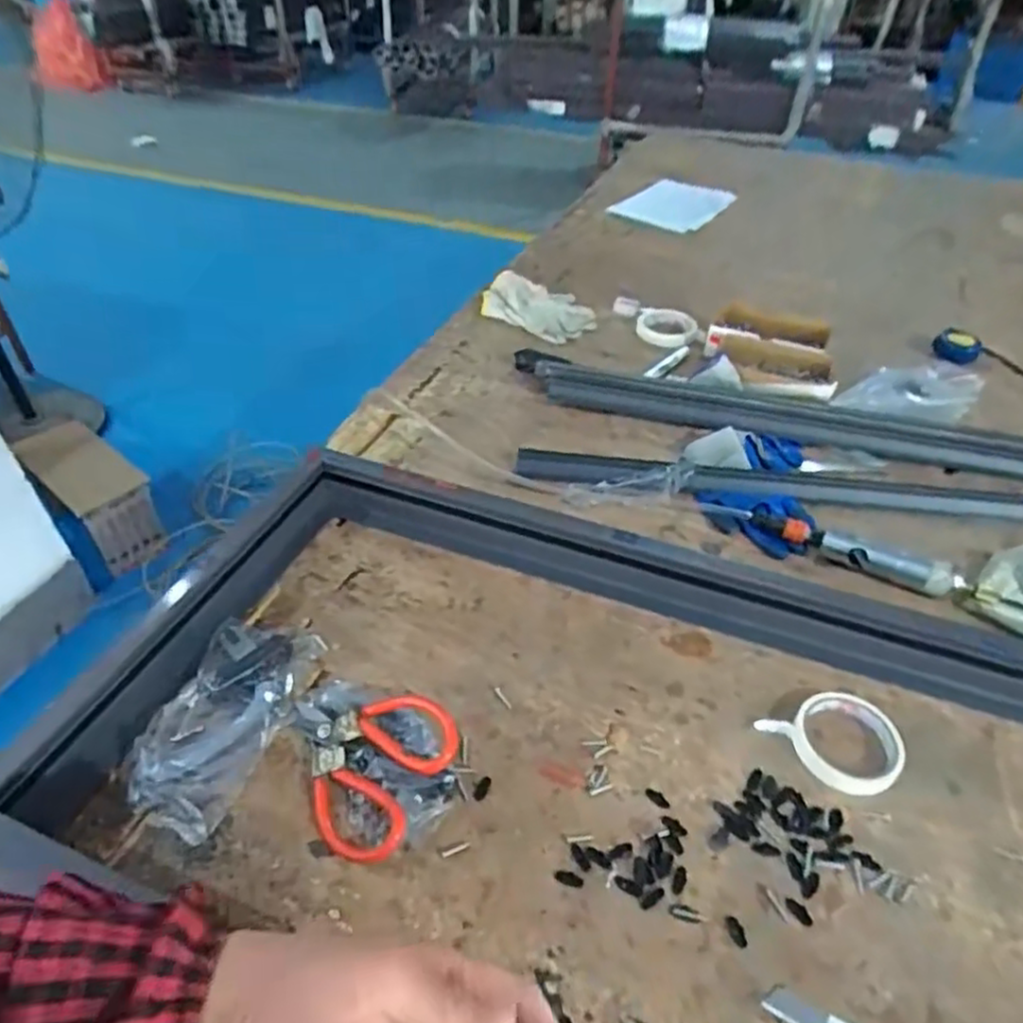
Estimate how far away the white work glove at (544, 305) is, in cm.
123.8
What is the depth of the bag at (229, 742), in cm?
63.4
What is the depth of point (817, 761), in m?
0.619
